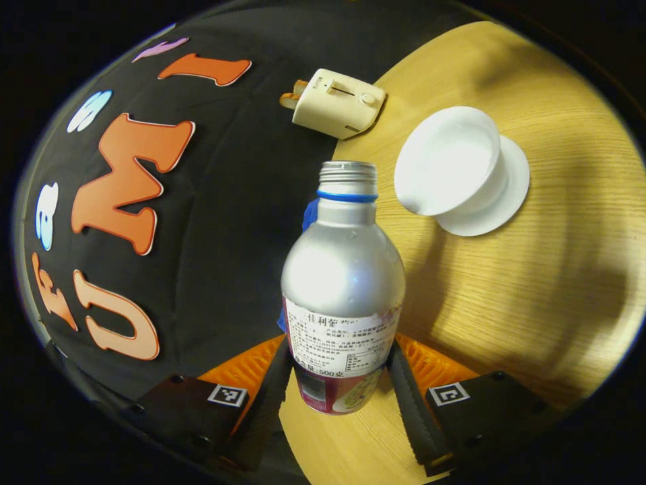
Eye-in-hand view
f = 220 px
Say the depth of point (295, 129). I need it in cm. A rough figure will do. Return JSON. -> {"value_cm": 48}
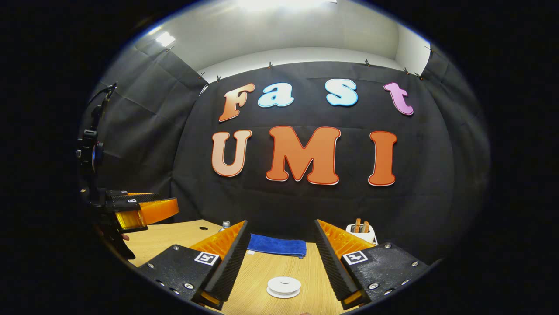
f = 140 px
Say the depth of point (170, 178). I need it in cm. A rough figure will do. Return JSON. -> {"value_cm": 89}
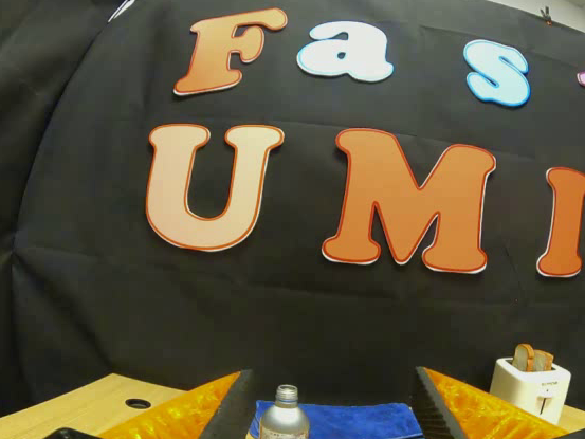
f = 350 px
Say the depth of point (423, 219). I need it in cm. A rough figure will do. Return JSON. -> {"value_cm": 69}
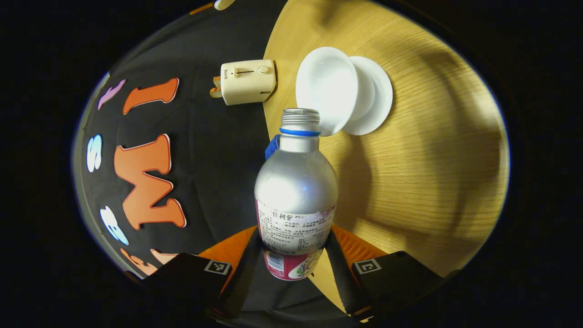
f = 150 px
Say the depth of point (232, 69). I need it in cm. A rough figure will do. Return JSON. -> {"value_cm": 29}
